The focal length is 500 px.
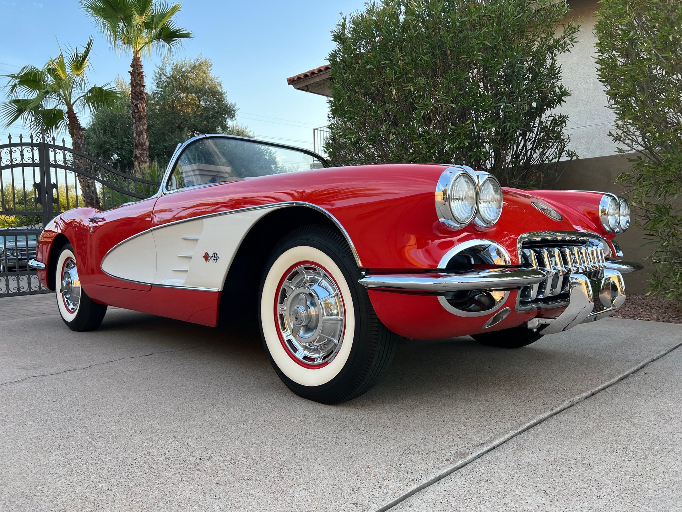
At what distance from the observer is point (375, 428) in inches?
76.3

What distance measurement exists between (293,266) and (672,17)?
3805mm

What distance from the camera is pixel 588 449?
1747 millimetres

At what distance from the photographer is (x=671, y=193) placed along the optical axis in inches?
170

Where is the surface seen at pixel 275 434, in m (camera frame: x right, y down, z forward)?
(-0.25, 0.68, 1.90)

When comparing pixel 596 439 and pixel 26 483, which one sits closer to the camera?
pixel 26 483

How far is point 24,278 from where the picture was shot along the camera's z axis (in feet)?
26.4

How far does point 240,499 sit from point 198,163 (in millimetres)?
2253

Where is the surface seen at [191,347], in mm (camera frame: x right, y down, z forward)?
(-1018, 627, 3395)

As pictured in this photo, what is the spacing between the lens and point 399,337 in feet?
6.93

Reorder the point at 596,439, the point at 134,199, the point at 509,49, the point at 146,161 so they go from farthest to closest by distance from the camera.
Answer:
the point at 146,161 > the point at 134,199 > the point at 509,49 > the point at 596,439

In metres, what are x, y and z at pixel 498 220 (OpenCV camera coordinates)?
(0.64, -0.14, 2.01)

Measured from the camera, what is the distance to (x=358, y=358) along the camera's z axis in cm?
200

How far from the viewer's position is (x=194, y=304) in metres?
2.67

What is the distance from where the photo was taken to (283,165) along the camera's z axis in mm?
3516

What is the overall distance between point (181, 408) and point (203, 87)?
75.0ft

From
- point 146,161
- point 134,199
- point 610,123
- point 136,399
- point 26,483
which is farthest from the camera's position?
point 146,161

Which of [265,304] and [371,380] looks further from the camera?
[265,304]

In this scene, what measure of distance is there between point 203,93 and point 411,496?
23.7 m

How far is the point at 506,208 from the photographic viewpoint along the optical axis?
86.0 inches

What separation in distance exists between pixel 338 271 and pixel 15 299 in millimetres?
6137

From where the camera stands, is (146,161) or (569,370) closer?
(569,370)

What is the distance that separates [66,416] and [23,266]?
8.05 metres
